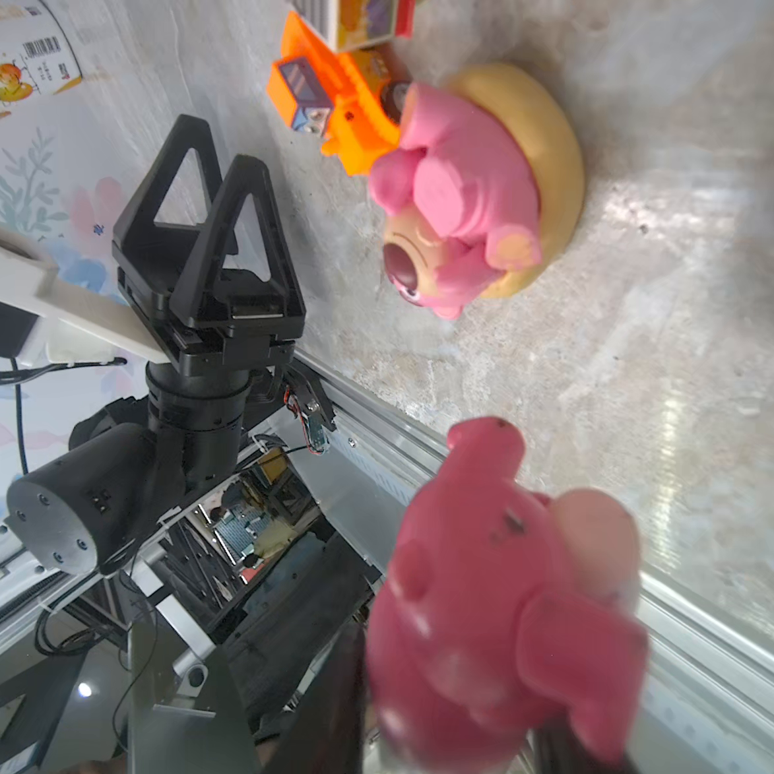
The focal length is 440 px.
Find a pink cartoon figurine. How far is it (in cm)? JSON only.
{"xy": [478, 188], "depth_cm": 10.3}
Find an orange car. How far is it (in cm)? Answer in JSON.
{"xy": [337, 97], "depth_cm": 13.0}
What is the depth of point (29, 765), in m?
0.541
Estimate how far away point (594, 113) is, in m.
0.102
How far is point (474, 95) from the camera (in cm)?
10.5
